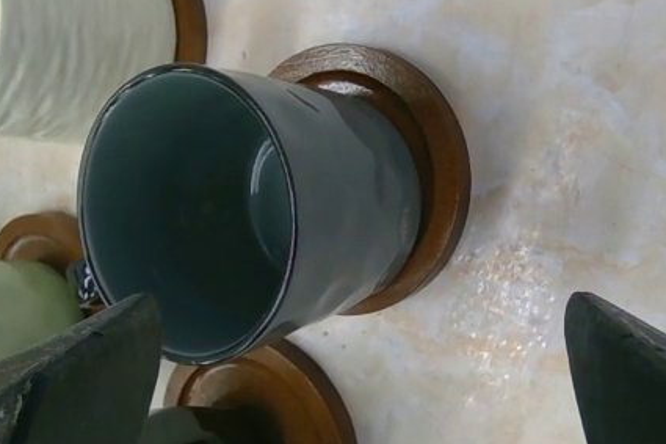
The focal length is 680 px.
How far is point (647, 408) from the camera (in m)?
0.105
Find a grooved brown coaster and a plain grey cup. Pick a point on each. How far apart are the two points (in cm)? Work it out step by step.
Grooved brown coaster: pixel (348, 69), depth ≈ 26.8 cm
Plain grey cup: pixel (253, 185), depth ≈ 28.1 cm
Gap in the image plane ≈ 6.0 cm
Depth gap = 28.1 - 26.8 = 1.3 cm
Straight-line distance = √(gap in the image plane² + depth gap²) = √(6.0² + 1.3²) = 6.1 cm
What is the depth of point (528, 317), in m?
0.252
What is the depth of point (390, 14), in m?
0.269
